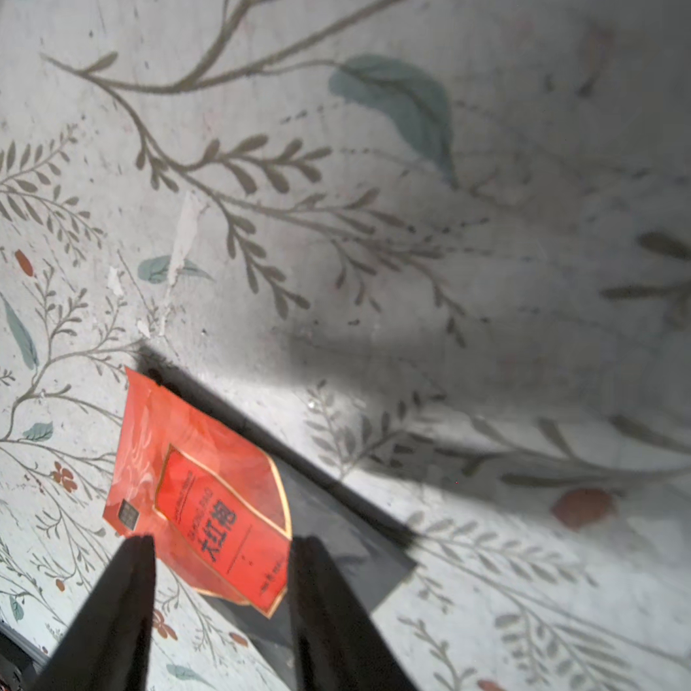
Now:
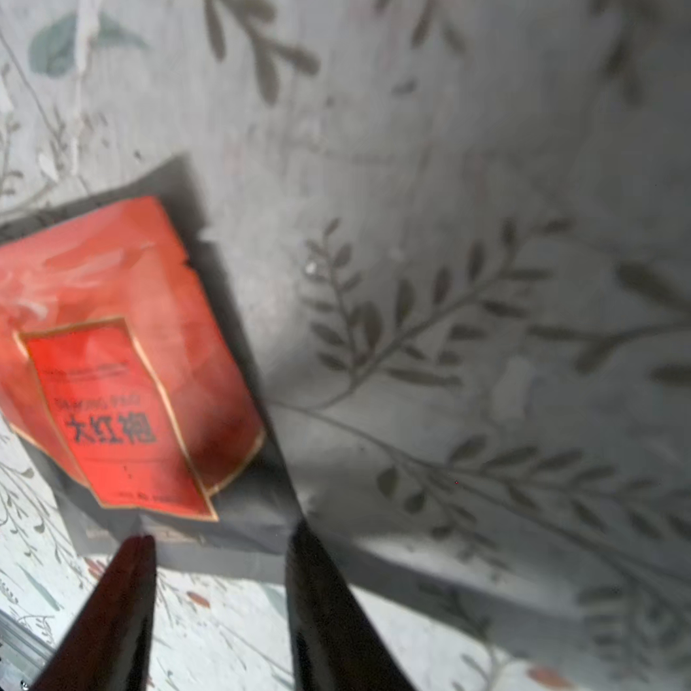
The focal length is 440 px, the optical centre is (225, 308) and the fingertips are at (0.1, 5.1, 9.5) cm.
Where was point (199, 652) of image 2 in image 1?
[238, 689]
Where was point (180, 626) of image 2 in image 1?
[223, 665]
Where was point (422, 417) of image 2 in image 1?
[385, 498]
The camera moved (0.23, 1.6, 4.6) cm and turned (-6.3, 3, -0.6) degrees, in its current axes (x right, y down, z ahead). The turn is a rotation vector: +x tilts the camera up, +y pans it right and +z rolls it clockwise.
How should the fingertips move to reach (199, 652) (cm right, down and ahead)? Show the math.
In image 1: (238, 689)
Lens distortion: small, but non-square pixels can throw off triangulation
Depth ≈ 14.9 cm
Right of the camera ≈ -0.9 cm
Down from the camera ≈ 10.9 cm
Offset = (right, down, depth) - fingertips = (-0.9, 10.9, 14.9) - (0.1, 5.1, 9.5) = (-1.0, 5.8, 5.4) cm
If I closed now, would that point be between the fingertips? no
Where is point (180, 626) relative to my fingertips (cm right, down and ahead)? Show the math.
In image 1: (223, 665)
Lens distortion: small, but non-square pixels can throw off triangulation
Depth ≈ 14.7 cm
Right of the camera ≈ -1.5 cm
Down from the camera ≈ 9.9 cm
Offset = (right, down, depth) - fingertips = (-1.5, 9.9, 14.7) - (0.1, 5.1, 9.5) = (-1.6, 4.8, 5.2) cm
If I closed now, would that point be between the fingertips? no
